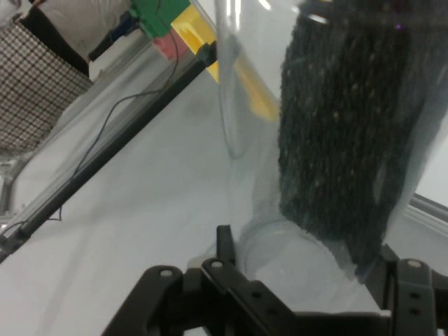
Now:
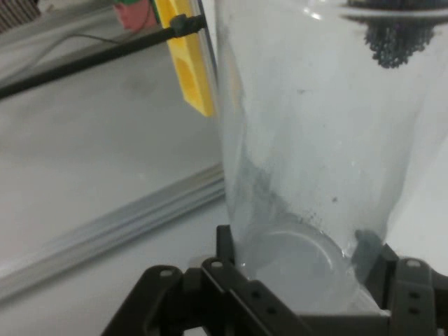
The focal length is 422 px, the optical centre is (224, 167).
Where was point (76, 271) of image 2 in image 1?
hidden
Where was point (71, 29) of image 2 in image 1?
[123, 78]
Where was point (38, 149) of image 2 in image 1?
[132, 200]
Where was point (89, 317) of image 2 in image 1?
out of view
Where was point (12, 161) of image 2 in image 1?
[115, 218]
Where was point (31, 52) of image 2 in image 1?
[99, 112]
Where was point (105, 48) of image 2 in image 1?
[149, 103]
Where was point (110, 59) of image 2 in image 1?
[157, 112]
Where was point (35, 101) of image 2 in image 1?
[116, 158]
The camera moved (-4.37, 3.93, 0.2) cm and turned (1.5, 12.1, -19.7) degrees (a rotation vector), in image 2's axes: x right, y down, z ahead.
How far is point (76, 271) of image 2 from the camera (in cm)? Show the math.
Match in image 1: hidden, so can't triangulate
Depth ≈ 84.7 cm
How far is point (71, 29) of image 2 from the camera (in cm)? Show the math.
Match in image 1: (123, 78)
Lens distortion: small
With the camera's turn undone = (123, 78) rotated by (-1.5, -12.1, 19.7) degrees = (63, 37)
Disparity in x = 63 − 71 = -8 px, too small to triangulate
Depth ≈ 207.5 cm
